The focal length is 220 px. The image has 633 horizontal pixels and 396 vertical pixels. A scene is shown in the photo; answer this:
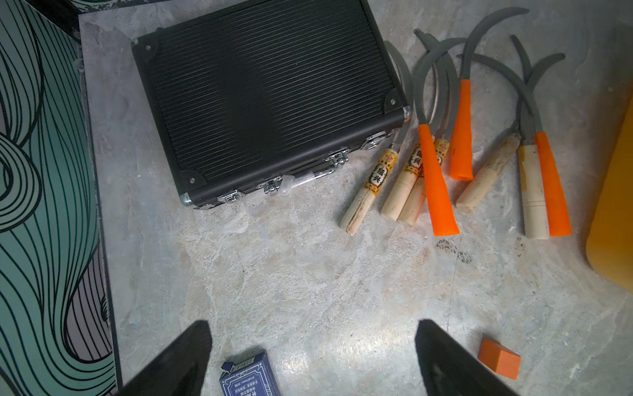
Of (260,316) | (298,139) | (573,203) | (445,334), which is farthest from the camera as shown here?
(573,203)

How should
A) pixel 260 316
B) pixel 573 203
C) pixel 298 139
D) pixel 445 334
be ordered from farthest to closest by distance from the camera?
1. pixel 573 203
2. pixel 260 316
3. pixel 298 139
4. pixel 445 334

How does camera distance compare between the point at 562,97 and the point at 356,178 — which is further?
the point at 562,97

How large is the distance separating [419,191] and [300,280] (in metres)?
0.20

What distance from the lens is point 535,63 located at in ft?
1.16

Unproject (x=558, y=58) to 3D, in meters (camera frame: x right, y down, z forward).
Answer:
(0.393, -0.213, 0.353)

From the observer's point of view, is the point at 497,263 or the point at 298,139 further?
the point at 497,263

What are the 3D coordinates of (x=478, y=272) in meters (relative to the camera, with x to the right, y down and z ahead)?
(0.243, 0.097, 0.324)

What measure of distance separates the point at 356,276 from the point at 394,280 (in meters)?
0.05

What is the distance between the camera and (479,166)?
0.34m

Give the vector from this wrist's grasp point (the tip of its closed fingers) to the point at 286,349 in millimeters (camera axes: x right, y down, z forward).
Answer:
(-35, 140, 210)

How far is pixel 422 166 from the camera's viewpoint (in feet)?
1.03

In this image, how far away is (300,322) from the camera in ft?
1.01

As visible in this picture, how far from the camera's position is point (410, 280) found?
0.32 meters

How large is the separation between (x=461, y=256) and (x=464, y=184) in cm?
10.0

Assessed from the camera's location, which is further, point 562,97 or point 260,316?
point 562,97

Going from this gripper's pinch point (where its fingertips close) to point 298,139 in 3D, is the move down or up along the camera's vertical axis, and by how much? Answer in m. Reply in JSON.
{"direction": "up", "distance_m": 0.120}

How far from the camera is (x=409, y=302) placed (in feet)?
1.04

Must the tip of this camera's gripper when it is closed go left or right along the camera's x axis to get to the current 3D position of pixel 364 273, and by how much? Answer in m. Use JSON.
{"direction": "right", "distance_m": 0.074}

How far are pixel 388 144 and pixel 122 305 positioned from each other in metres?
0.43

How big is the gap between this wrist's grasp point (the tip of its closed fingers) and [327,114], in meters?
0.23

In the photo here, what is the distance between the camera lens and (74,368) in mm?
287

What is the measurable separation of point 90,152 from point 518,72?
682 millimetres

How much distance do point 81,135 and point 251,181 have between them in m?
0.32

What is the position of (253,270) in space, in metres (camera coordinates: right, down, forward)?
(-0.083, 0.090, 0.312)

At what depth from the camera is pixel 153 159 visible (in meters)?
0.32

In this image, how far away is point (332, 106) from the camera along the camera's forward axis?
0.27m
